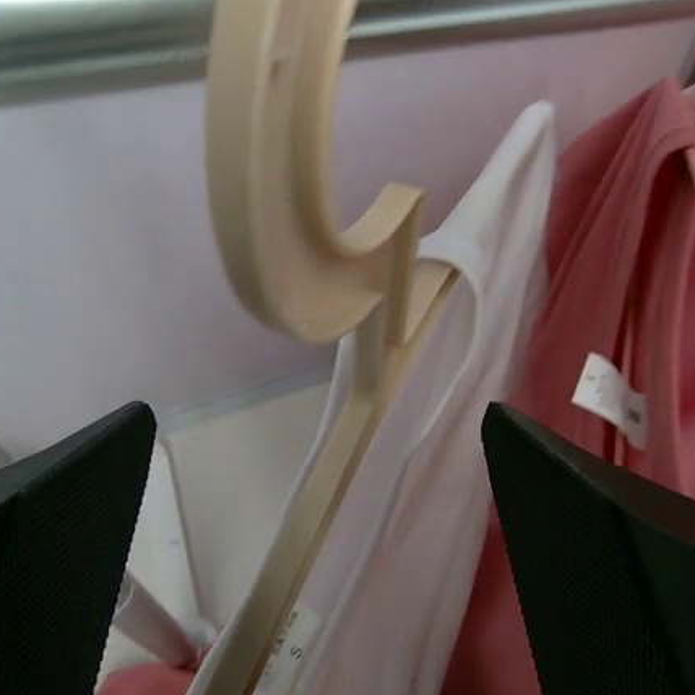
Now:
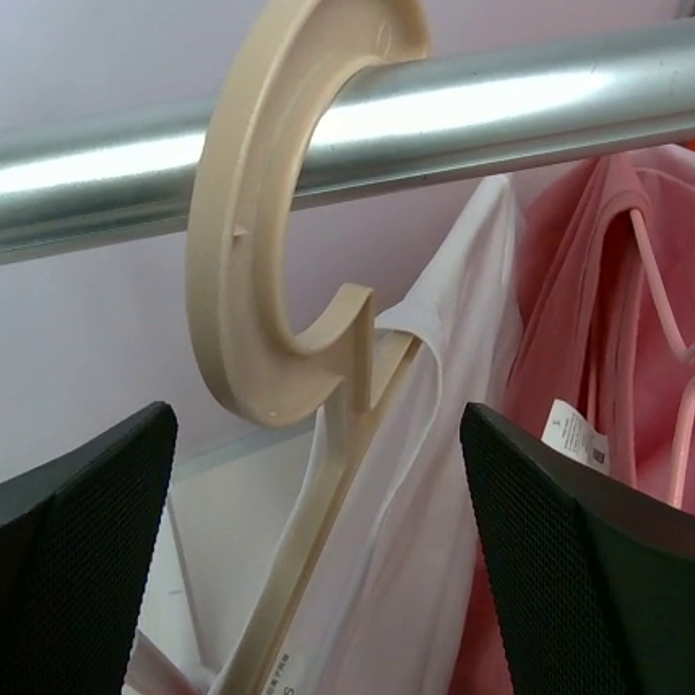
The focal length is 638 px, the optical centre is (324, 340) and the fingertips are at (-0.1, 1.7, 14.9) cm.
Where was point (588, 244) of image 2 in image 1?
[632, 189]
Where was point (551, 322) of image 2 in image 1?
[584, 274]
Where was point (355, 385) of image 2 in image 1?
[389, 312]
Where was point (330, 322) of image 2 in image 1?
[374, 224]
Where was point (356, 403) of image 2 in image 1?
[388, 335]
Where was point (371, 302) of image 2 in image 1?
[419, 206]
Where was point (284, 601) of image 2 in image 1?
[299, 552]
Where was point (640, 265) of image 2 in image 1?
[694, 207]
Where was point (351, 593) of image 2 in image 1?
[368, 548]
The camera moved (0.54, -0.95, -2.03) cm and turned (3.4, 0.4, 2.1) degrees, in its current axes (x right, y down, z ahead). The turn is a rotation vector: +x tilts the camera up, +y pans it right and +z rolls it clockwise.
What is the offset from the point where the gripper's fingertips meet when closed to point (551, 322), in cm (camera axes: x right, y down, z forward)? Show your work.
Same point in image 1: (584, 274)
Lens distortion: small
Corrected for the turn = (584, 274) rotated by (-3.4, -0.4, -2.1) degrees = (576, 303)
Disparity in x = 576 - 551 = 25 px
Pixels from centre = 576 - 324 = 252 px
Depth = (focal length * move right - pixels from centre * move ahead) / disparity = (638 * 0.54 - 252 * (-2.03)) / 25 = (344.52 - (-511.56)) / 25 = 856.08 / 25 = 34.2 cm
Right of the camera = (x - centre x) * depth / focal length = (551 - 324) * 34.2 / 638 = 12.2 cm
Down from the camera = (y - centre y) * depth / focal length = (322 - 340) * 34.2 / 638 = -1.0 cm
Offset = (right, down, depth) - fingertips = (12.2, -1.0, 34.2) - (-0.1, 1.7, 14.9) = (12.3, -2.7, 19.3) cm
Between the fingers? no
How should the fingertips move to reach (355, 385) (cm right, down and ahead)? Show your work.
Same point in image 1: (389, 312)
Lens distortion: small
Corrected for the turn = (389, 312) rotated by (-3.4, -0.4, -2.1) degrees = (384, 348)
Disparity in y = 348 - 385 = -37 px
Pixels from centre = 348 - 340 = 8 px
Depth = (focal length * move down - pixels from centre * move ahead) / disparity = (638 * (-0.95) - 8 * (-2.03)) / (-37) = (-606.1 - (-16.24)) / (-37) = -589.86 / (-37) = 15.9 cm
Right of the camera = (x - centre x) * depth / focal length = (355 - 324) * 15.9 / 638 = 0.8 cm
Down from the camera = (y - centre y) * depth / focal length = (385 - 340) * 15.9 / 638 = 1.1 cm
Offset = (right, down, depth) - fingertips = (0.8, 1.1, 15.9) - (-0.1, 1.7, 14.9) = (0.9, -0.6, 1.0) cm
Between the fingers? maybe
